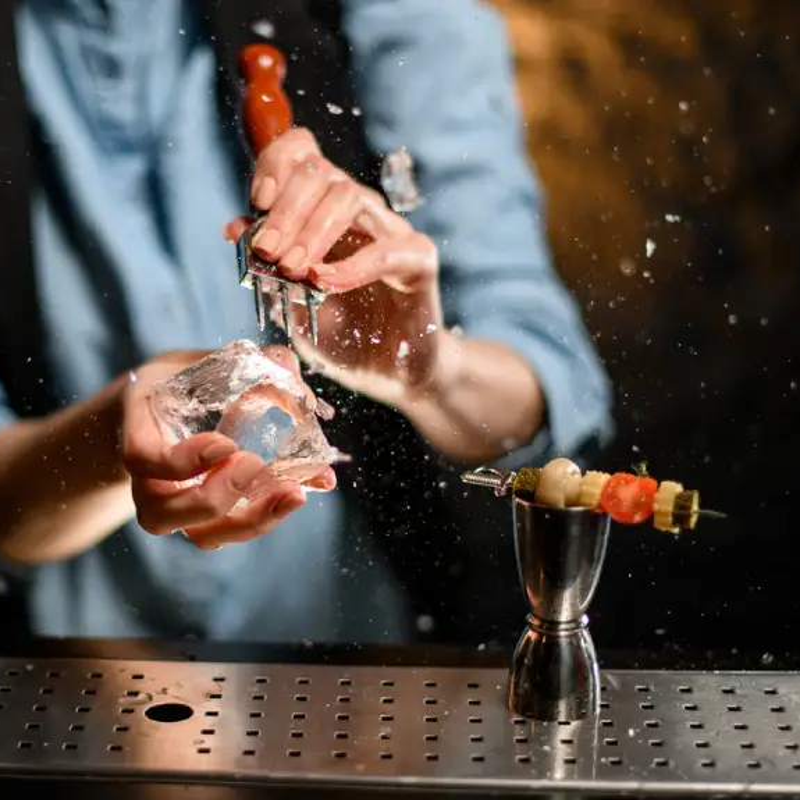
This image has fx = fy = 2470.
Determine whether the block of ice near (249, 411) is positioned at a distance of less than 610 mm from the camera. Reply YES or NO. NO.
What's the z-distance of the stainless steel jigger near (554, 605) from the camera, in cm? 94.6 cm.
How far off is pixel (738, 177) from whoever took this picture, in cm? 104.2 cm.
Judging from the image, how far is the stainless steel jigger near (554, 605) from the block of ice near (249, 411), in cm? 14.3 cm.
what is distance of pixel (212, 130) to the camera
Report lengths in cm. 104.9 cm.
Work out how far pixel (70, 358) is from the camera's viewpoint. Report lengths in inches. 42.7 in.
